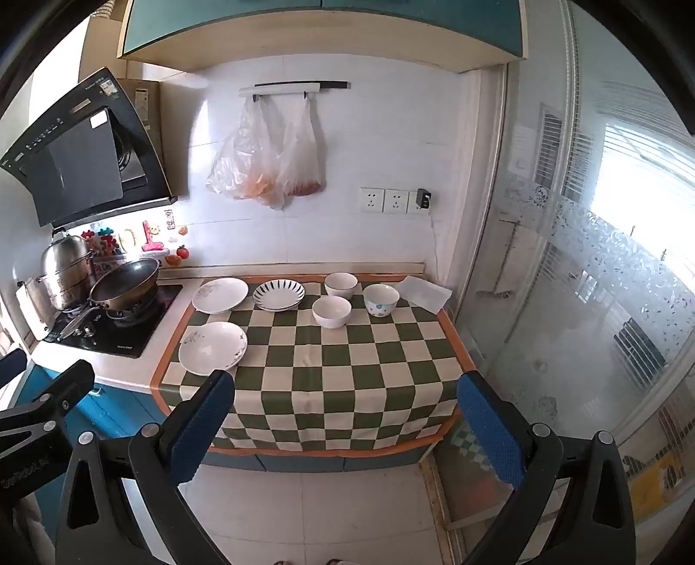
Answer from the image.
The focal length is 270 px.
Guess how far the surface at (359,298) is from the lens. Measure in inches. Number only.
Answer:
35.9
depth of the surface at (454,131)
Measure in inches. Number only.
Answer:
29.7
what is distance of the surface at (516,236) to the camera
Measure in inches. Number only.
Answer:
24.8
Report the depth value at the surface at (282,192). Measure in inches. Number only.
Answer:
31.1
